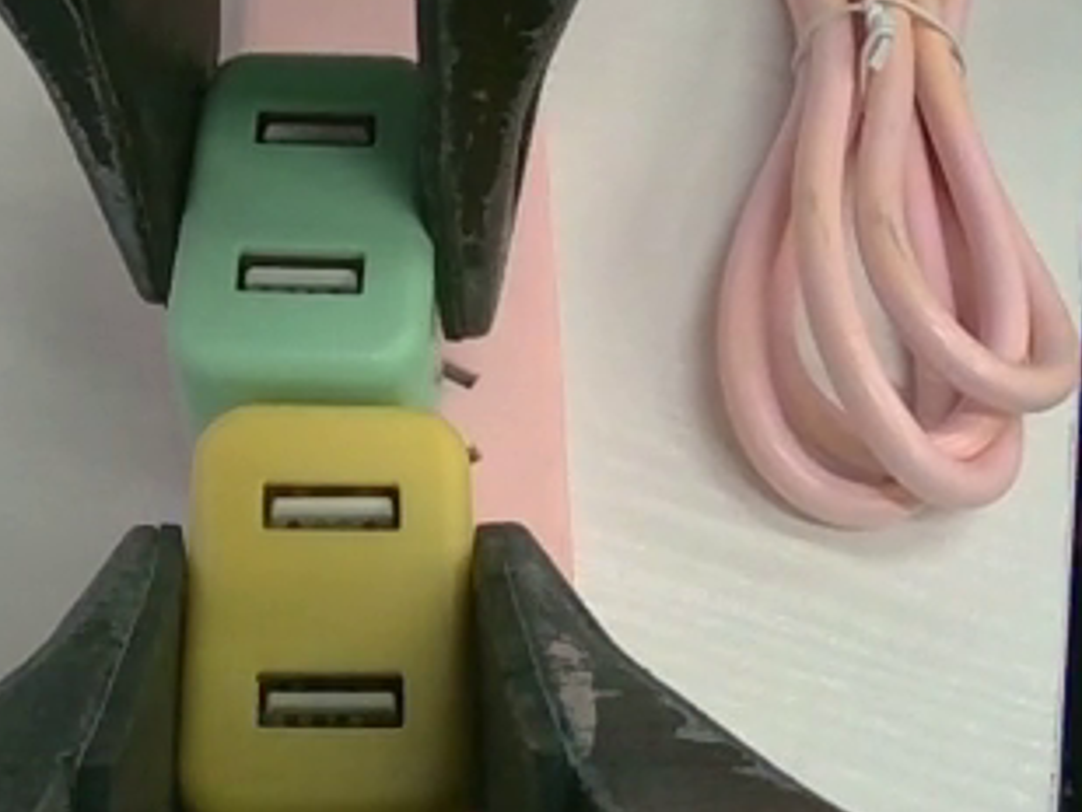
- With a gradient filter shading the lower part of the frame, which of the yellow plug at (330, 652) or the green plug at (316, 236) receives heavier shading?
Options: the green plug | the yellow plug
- the yellow plug
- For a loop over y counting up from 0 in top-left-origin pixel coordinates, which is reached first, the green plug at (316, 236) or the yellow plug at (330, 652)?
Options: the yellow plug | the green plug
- the green plug
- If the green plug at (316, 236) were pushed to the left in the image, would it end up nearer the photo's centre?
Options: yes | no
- no
